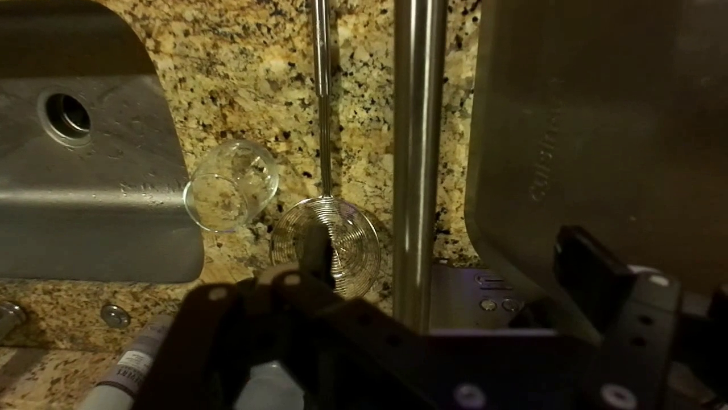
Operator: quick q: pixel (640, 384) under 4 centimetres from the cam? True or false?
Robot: false
